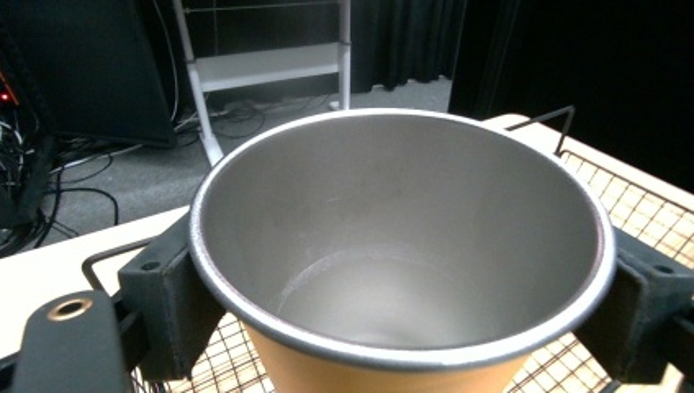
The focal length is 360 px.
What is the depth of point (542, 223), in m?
0.085
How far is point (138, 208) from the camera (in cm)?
132.8
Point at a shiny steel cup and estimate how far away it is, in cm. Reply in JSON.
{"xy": [403, 241], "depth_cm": 12.6}
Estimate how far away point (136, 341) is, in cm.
6.4
